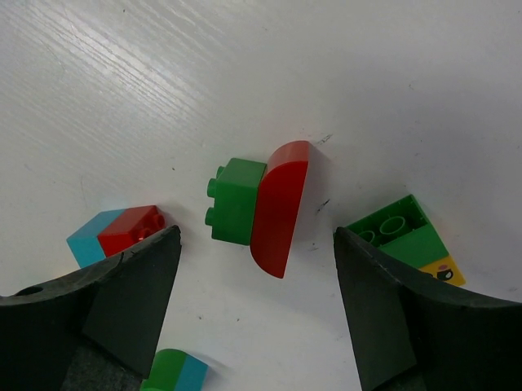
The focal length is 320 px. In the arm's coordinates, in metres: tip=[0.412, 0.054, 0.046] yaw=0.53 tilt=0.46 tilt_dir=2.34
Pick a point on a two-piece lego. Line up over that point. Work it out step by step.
Two-piece lego: pixel (111, 231)
Where the gripper would land: (256, 232)
Gap right in the image ≈ -0.078 m
Gap up in the image ≈ -0.008 m
Image right, in the arm's axes = (cos(yaw), sin(yaw)) = (cos(0.53), sin(0.53)) = (0.863, 0.506)
Image up, in the arm's axes = (-sin(yaw), cos(yaw)) = (-0.506, 0.863)
Move = gap right * image right + gap up * image up = -0.078 * (0.863, 0.506) + (-0.008) * (-0.506, 0.863) = (-0.063, -0.046) m
New position = tip + move = (0.412, 0.054) + (-0.063, -0.046) = (0.349, 0.008) m
Length of the move = sqrt((-0.063)^2 + (-0.046)^2) = 0.078 m
Already lined up (within 0.02 m)? 0.078 >= 0.02, so no
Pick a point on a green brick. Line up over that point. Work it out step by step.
Green brick: pixel (232, 189)
Where the gripper would land: (256, 232)
Gap right in the image ≈ -0.010 m
Gap up in the image ≈ 0.022 m
Image right, in the arm's axes = (cos(yaw), sin(yaw)) = (cos(0.53), sin(0.53)) = (0.863, 0.506)
Image up, in the arm's axes = (-sin(yaw), cos(yaw)) = (-0.506, 0.863)
Move = gap right * image right + gap up * image up = -0.010 * (0.863, 0.506) + 0.022 * (-0.506, 0.863) = (-0.020, 0.014) m
New position = tip + move = (0.412, 0.054) + (-0.020, 0.014) = (0.392, 0.068) m
Length of the move = sqrt((-0.020)^2 + 0.014^2) = 0.024 m
Already lined up (within 0.02 m)? 0.024 >= 0.02, so no
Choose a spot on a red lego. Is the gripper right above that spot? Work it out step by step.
Red lego: pixel (140, 221)
Where the gripper would land: (256, 232)
Gap right in the image ≈ -0.066 m
Gap up in the image ≈ -0.006 m (measured in the arm's xy plane; from this camera angle, the point appears above the landing spot)
Image right, in the arm's axes = (cos(yaw), sin(yaw)) = (cos(0.53), sin(0.53)) = (0.863, 0.506)
Image up, in the arm's axes = (-sin(yaw), cos(yaw)) = (-0.506, 0.863)
Move = gap right * image right + gap up * image up = -0.066 * (0.863, 0.506) + (-0.006) * (-0.506, 0.863) = (-0.054, -0.039) m
New position = tip + move = (0.412, 0.054) + (-0.054, -0.039) = (0.358, 0.015) m
Length of the move = sqrt((-0.054)^2 + (-0.039)^2) = 0.067 m
Lined up (within 0.02 m)? 0.067 >= 0.02, so no
